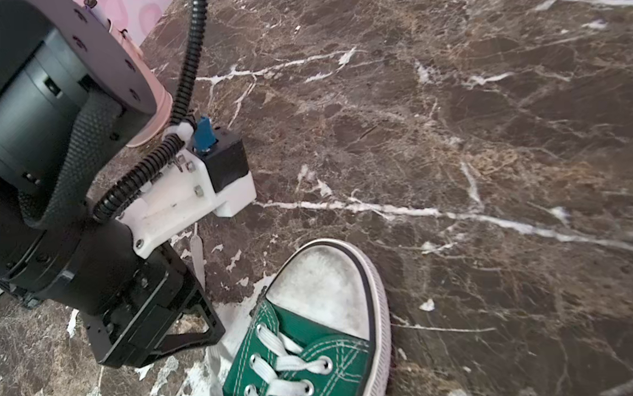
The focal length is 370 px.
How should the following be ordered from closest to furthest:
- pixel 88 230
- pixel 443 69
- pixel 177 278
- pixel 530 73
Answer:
pixel 88 230, pixel 177 278, pixel 530 73, pixel 443 69

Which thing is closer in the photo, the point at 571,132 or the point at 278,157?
the point at 571,132

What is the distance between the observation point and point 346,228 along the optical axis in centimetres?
29.7

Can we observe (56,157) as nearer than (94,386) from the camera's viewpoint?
Yes

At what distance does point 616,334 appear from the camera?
8.49 inches

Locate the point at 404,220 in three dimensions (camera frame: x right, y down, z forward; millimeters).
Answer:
(60, 17, 286)

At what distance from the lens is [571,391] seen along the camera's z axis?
20.7 centimetres

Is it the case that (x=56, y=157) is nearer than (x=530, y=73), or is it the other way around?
(x=56, y=157)

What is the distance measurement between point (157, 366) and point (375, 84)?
30.5 centimetres

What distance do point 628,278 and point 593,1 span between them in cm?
20.4

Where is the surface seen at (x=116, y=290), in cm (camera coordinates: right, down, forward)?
(-11.5, 5.0, 19.0)

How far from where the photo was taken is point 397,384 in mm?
229

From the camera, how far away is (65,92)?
120 millimetres

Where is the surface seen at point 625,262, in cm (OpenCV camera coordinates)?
(15.8, 3.4, 23.2)

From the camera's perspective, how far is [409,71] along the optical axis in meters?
0.36

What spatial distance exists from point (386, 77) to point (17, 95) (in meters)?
0.31

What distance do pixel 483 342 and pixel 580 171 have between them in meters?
0.12

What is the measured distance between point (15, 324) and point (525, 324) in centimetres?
50.9

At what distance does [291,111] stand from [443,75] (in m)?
0.14

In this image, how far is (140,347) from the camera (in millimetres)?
195

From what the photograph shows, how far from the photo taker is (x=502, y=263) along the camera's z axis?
250 mm

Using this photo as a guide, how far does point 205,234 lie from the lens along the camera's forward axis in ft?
1.13

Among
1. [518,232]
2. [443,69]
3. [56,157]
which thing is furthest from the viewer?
[443,69]
